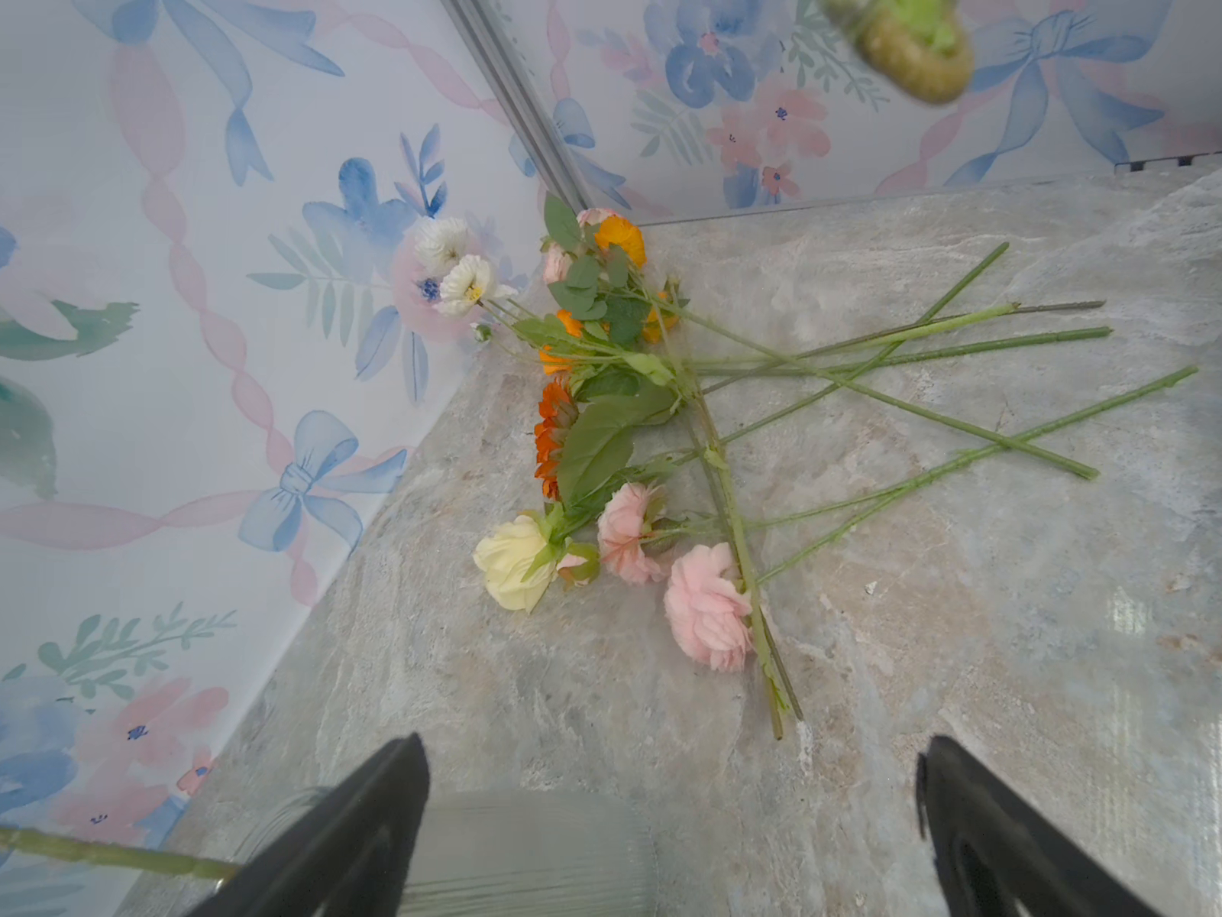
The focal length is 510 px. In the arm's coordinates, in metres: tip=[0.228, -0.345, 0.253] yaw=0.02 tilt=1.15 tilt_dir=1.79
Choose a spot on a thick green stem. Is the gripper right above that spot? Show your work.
Thick green stem: at (964, 460)
Going straight down, the gripper lands at: (849, 839)
Gap right in the image ≈ 0.119 m
Gap up in the image ≈ 0.193 m
Image right, in the arm's axes = (cos(yaw), sin(yaw)) = (cos(0.02), sin(0.02)) = (1.000, 0.020)
Image up, in the arm's axes = (-sin(yaw), cos(yaw)) = (-0.020, 1.000)
Move = gap right × image right + gap up × image up = 0.119 × (1.000, 0.020) + 0.193 × (-0.020, 1.000) = (0.115, 0.195) m
New position = tip + move = (0.228, -0.345) + (0.115, 0.195) = (0.343, -0.150) m
Length of the move = √(0.115² + 0.195²) = 0.226 m
Lined up (within 0.02 m)? 0.226 ≥ 0.02, so no
